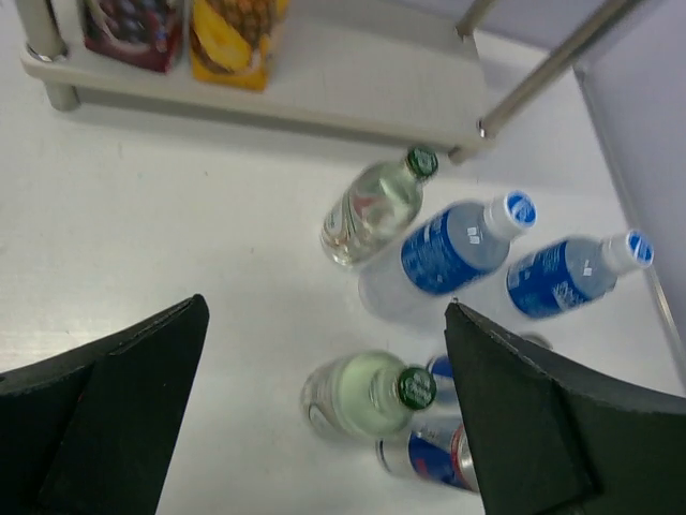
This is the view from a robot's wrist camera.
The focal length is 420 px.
The Euclidean distance from the gripper fingertips to the pineapple carton at x=234, y=32 is 28.8 centimeters.
Out of the can at x=434, y=455 and the blue-labelled bottle at x=572, y=273, the TCP is closer to the can.
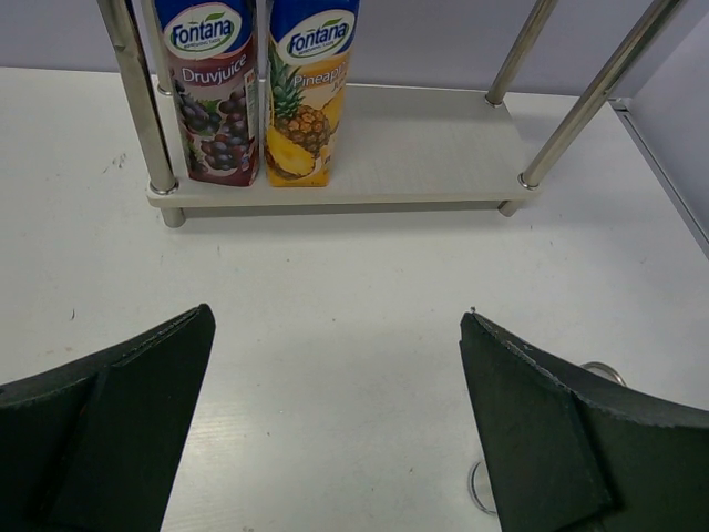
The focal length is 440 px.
The Euclidean distance from the gripper fingertips to the grape juice carton at x=207, y=36 is 28.7 centimeters.
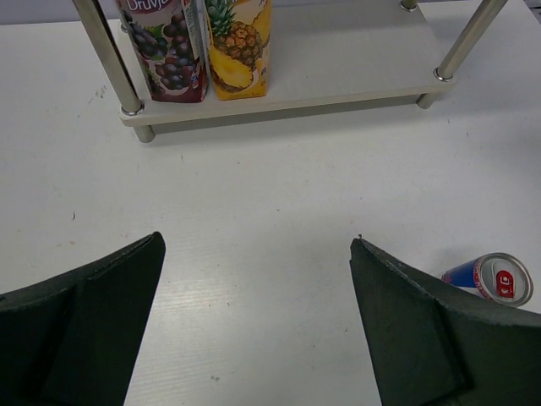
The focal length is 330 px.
The Euclidean distance from the gripper fingertips to the pineapple carton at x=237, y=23 is 28.6 centimeters.
